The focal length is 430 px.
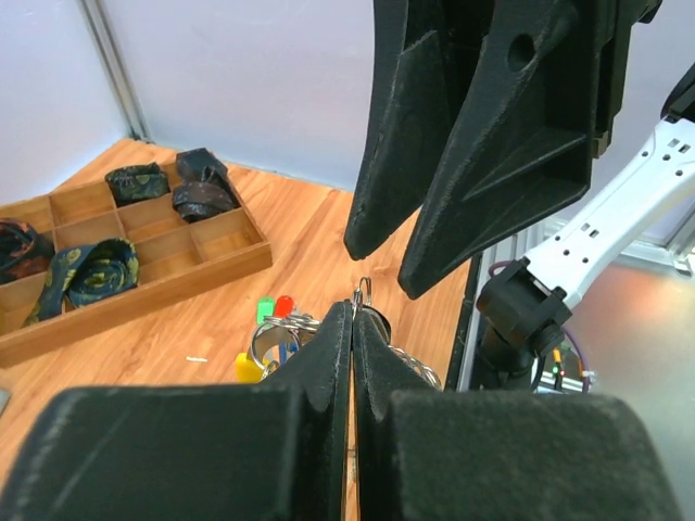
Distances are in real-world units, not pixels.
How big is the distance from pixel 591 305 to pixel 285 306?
16.96 inches

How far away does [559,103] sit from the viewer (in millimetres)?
140

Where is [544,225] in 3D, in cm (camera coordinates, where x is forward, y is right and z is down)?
(71.2, 32.1, -6.6)

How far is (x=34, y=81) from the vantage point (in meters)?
0.660

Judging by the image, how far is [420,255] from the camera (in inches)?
5.44

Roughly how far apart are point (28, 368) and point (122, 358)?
0.348 feet

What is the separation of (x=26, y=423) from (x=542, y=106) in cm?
57.1

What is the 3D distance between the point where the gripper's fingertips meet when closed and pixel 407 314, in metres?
0.435

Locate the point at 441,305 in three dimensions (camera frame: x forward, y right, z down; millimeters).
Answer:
(587, 120, 57)

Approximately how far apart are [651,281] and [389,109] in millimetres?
656

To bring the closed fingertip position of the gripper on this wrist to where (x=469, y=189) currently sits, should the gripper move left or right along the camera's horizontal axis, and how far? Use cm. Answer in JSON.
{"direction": "right", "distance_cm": 3.8}

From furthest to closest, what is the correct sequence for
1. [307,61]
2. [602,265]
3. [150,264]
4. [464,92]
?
1. [307,61]
2. [150,264]
3. [602,265]
4. [464,92]

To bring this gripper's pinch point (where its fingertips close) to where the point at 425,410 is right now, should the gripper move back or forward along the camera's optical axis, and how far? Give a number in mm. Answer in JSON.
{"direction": "back", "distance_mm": 116}

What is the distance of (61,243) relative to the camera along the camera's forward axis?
0.587 metres

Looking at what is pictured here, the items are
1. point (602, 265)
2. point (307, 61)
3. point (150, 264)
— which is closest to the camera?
point (602, 265)

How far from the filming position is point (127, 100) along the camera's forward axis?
32.30 inches

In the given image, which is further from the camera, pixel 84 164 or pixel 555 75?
pixel 84 164

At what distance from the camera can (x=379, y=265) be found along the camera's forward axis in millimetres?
634

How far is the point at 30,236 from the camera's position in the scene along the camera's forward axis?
53.6 centimetres

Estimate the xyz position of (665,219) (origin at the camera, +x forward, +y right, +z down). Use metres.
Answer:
(0.662, 0.491, -0.070)

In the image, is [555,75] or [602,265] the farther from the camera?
[602,265]

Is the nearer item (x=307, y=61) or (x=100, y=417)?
(x=100, y=417)

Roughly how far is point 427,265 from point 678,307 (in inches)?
25.23

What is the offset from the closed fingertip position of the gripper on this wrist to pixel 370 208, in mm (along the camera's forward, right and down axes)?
(11, 7, -39)

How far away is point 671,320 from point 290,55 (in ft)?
2.263

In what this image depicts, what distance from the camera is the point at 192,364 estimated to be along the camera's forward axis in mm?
512

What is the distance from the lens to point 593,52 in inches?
4.85
